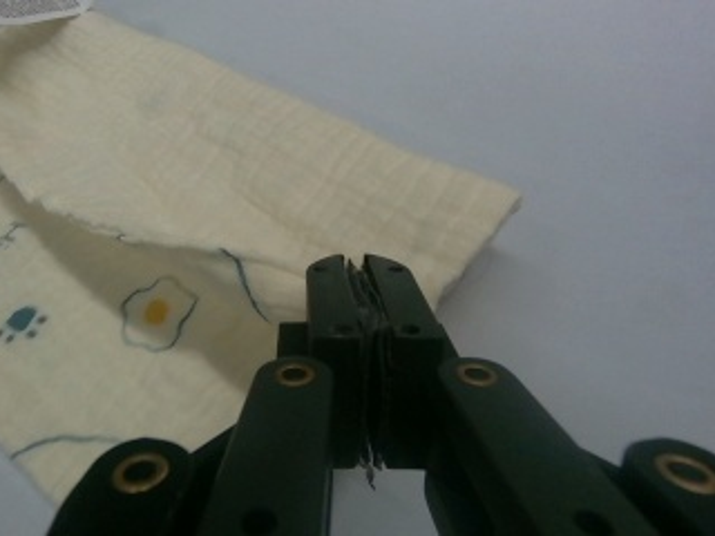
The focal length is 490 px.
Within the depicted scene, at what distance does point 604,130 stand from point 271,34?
18.4 cm

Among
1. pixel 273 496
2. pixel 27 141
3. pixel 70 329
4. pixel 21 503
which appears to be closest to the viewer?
pixel 273 496

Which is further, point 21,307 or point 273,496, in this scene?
point 21,307

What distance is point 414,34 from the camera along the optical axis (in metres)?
0.271

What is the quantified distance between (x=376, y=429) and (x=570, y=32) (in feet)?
0.857

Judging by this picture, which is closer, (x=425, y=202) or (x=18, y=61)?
(x=425, y=202)

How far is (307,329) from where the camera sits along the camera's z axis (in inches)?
3.33

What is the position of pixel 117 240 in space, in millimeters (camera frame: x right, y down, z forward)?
(-91, -11, 177)

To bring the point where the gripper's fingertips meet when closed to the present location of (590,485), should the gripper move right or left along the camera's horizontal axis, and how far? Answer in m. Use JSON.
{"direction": "right", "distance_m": 0.026}

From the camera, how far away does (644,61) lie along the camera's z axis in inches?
9.75

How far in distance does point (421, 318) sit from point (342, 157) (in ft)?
0.432

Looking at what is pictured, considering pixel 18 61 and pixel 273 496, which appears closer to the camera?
pixel 273 496

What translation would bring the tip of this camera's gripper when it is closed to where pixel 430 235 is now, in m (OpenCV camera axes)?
(0.028, -0.018, 0.066)

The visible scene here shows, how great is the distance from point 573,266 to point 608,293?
0.014 meters

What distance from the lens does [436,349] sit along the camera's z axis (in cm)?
7.9

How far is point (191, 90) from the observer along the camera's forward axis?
23.6 centimetres

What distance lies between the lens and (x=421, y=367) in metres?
0.079

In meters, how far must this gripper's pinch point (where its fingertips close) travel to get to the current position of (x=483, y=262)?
0.081

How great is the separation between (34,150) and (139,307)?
0.105 meters

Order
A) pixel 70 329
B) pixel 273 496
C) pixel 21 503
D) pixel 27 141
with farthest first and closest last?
pixel 27 141
pixel 70 329
pixel 21 503
pixel 273 496

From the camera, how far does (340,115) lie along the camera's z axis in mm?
230

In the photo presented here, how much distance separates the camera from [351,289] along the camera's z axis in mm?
99

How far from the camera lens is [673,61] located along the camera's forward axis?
24.7cm

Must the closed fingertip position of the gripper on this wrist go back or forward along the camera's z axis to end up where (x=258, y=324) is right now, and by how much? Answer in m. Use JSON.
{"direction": "forward", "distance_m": 0.046}

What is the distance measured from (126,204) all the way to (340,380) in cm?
15.1

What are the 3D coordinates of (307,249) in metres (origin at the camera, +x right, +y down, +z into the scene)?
(-0.019, -0.007, 0.178)

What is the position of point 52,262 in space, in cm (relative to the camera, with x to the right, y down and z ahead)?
(-12.1, -0.2, 18.2)
